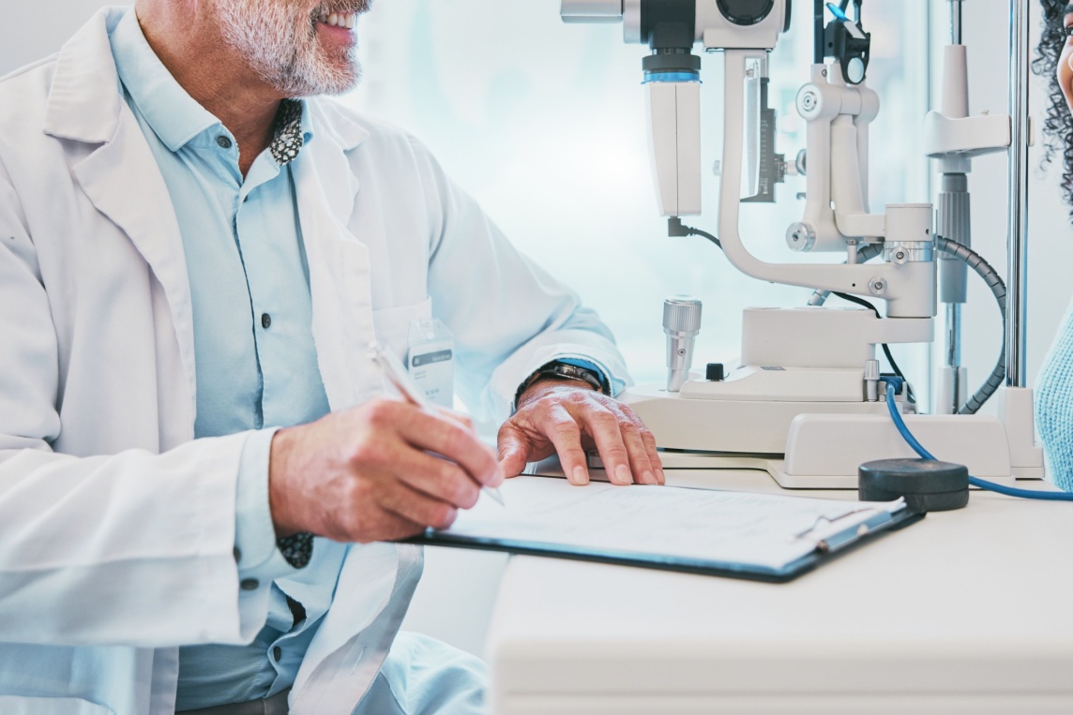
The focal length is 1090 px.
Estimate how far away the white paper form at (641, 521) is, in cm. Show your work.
Edges: (427, 542), (914, 510)
Real size ≈ 34.8 cm
Size in pixels = √((914 − 427)² + (542 − 510)²) = 488 px
Depth = focal length × real size / size in pixels = 1090 × 34.8 / 488 = 77.7 cm
